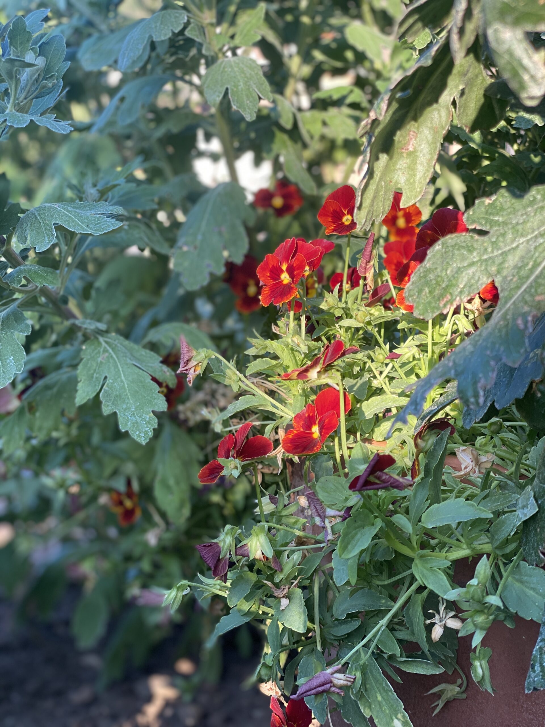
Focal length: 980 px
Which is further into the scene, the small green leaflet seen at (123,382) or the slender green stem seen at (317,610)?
The small green leaflet, it's more distant.
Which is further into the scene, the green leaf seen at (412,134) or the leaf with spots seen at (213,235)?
The leaf with spots, it's more distant.
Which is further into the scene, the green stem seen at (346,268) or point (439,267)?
The green stem seen at (346,268), it's more distant.
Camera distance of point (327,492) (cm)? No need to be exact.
That's 43 centimeters.
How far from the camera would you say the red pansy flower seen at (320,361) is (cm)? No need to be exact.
That's 45 centimeters.
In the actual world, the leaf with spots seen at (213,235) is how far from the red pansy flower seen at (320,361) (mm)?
About 233 millimeters.
